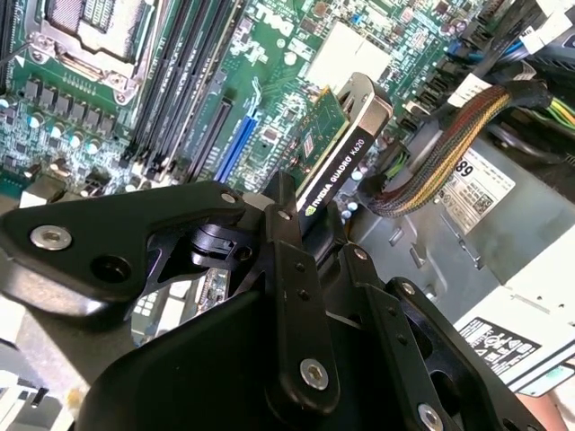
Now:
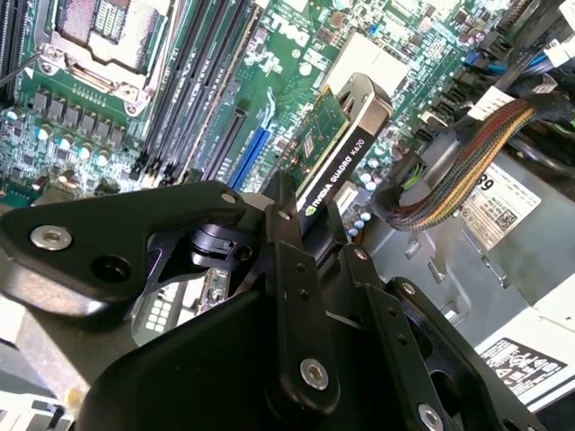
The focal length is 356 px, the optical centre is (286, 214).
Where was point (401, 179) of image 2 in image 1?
[385, 167]
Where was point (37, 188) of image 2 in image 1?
[29, 176]
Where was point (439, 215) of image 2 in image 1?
[419, 200]
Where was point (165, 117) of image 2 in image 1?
[154, 106]
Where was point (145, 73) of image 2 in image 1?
[133, 62]
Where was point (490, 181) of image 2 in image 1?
[470, 168]
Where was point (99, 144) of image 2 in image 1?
[89, 132]
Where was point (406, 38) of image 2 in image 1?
[389, 28]
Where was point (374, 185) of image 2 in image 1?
[360, 174]
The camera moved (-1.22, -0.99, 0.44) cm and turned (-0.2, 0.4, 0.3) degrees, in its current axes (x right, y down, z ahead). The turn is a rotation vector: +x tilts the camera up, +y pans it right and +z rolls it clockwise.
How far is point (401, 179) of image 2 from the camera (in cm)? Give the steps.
Same point in image 1: (385, 167)
Lens distortion: small
Corrected for the turn = (385, 167) rotated by (0.2, -0.4, -0.3) degrees = (382, 165)
Disparity in x = 382 - 401 = -19 px
Pixels from centre = 382 - 286 = 96 px
Depth = (focal length · move right - pixels from centre · move ahead) / disparity = (356 · (-1.22) - 96 · 0.44) / (-19) = (-434.32 - 42.24) / (-19) = -476.56 / (-19) = 25.1 cm
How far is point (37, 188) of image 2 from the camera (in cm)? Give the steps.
Same point in image 1: (29, 176)
Lens distortion: small
Corrected for the turn = (29, 176) rotated by (0.2, -0.4, -0.3) degrees = (25, 176)
Disparity in x = 25 - 37 = -12 px
Pixels from centre = 25 - 286 = -261 px
Depth = (focal length · move right - pixels from centre · move ahead) / disparity = (356 · (-1.22) - (-261) · 0.44) / (-12) = (-434.32 - (-114.84)) / (-12) = -319.48 / (-12) = 26.6 cm
